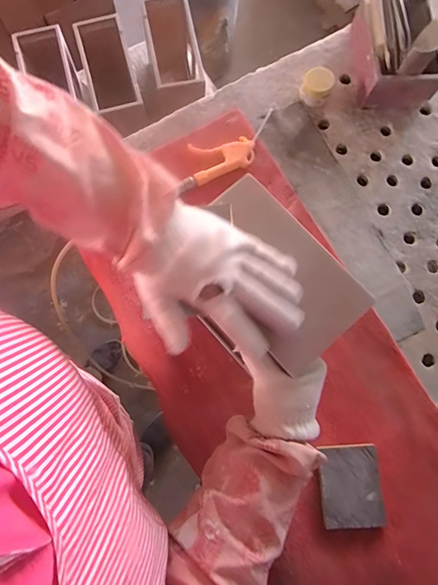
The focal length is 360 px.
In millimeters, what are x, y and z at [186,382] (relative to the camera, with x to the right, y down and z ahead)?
(-60, 160, 623)

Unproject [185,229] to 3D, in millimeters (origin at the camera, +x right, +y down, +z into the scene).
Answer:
(-33, -59, 343)

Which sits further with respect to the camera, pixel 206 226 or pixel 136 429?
pixel 136 429

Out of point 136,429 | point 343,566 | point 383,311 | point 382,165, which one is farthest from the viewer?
point 136,429

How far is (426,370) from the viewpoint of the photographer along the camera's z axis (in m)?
0.67

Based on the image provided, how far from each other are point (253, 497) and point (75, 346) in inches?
46.71

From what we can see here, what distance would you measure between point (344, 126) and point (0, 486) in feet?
2.65

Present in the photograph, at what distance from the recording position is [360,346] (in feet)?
2.07

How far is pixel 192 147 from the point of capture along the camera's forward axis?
0.71m

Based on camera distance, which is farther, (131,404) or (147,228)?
(131,404)

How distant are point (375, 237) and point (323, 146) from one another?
8.17 inches

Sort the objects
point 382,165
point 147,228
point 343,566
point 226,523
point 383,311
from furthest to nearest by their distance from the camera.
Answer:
1. point 382,165
2. point 383,311
3. point 343,566
4. point 226,523
5. point 147,228

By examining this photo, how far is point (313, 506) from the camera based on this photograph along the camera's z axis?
59.0 centimetres

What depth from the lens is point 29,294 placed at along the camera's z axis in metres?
1.33

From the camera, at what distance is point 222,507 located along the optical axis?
0.34m

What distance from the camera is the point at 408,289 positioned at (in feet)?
2.24

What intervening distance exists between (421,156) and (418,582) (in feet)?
2.46

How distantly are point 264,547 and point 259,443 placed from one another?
0.310ft

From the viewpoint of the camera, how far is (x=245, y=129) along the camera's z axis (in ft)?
2.38

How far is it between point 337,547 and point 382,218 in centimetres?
58.0

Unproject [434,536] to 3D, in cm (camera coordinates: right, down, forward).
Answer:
(34.7, 39.8, 58.7)

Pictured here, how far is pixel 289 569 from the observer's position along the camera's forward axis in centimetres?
54.8

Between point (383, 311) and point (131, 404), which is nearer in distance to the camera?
point (383, 311)
